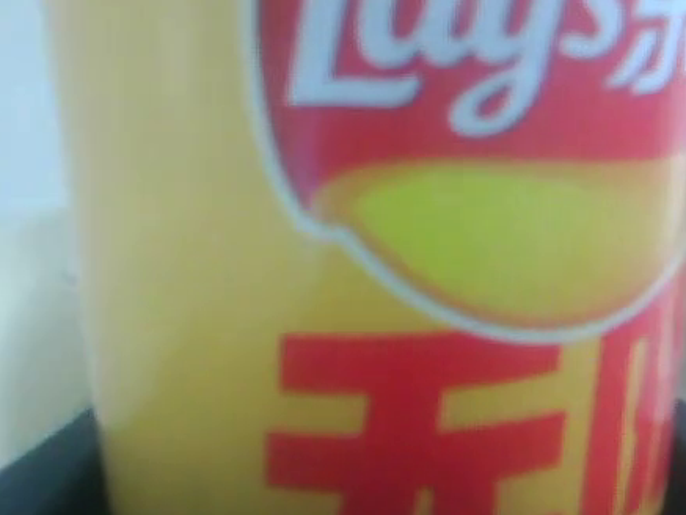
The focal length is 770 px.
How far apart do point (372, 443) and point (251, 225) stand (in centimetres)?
2.1

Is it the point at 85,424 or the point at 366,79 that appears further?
the point at 85,424

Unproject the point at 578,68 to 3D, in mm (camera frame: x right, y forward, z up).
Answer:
(20, 63, 16)

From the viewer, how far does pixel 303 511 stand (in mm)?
70

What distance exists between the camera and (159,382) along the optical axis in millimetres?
73

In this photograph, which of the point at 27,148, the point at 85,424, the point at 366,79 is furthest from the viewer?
the point at 27,148

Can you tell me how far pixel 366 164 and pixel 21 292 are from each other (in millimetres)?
362

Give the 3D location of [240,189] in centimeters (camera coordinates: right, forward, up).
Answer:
(-0.8, 6.4, 0.6)

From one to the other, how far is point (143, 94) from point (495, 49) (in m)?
0.029

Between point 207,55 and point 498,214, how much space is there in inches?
1.05

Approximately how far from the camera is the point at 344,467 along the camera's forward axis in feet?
0.224

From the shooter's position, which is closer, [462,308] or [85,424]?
[462,308]

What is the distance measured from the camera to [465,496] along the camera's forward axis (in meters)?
0.068

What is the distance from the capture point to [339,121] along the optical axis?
6.1cm

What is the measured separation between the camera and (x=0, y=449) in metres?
0.355

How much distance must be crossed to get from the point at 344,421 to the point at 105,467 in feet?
0.119

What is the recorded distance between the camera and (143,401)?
76 mm

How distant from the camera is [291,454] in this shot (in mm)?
69

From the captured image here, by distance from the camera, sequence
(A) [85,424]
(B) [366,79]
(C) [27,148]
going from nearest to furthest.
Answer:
(B) [366,79] → (A) [85,424] → (C) [27,148]

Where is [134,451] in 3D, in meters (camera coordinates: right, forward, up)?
(-0.021, 0.081, -0.020)

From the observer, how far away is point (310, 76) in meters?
0.060

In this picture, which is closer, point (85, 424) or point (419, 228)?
point (419, 228)
